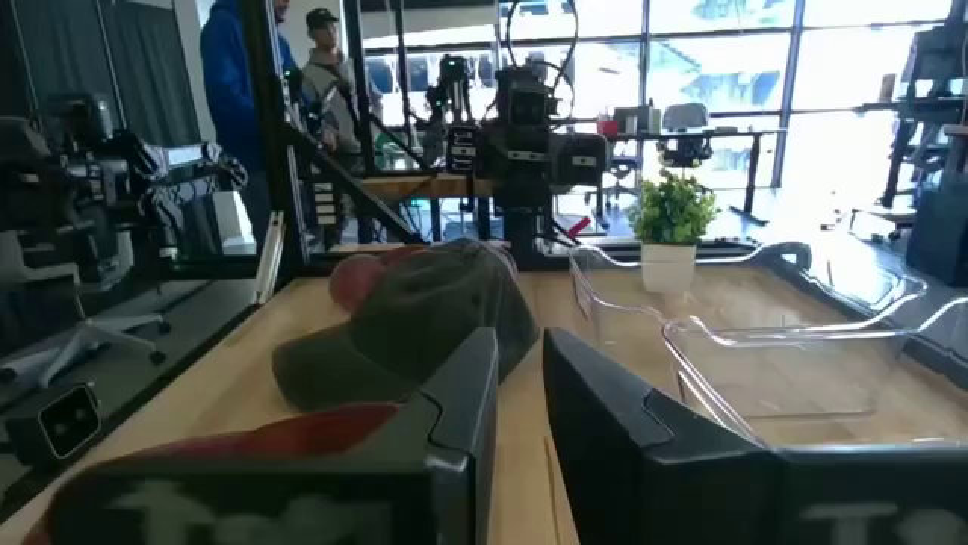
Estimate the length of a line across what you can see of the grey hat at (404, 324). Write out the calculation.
Physical size ≈ 24.0 cm
Edge pixels: (277, 349), (523, 301)
Size in the image = √((523 - 277)² + (349 - 301)²) = 251 px
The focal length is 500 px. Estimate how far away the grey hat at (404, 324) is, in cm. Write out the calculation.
Depth = focal length × physical size / size in the image = 500 × 24.0 / 251 = 47.8 cm
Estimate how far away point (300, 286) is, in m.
0.75
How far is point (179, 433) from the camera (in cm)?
41.2
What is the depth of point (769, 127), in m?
3.76
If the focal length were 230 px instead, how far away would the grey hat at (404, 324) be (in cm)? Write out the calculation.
Depth = focal length × physical size / size in the image = 230 × 24.0 / 251 = 22.0 cm
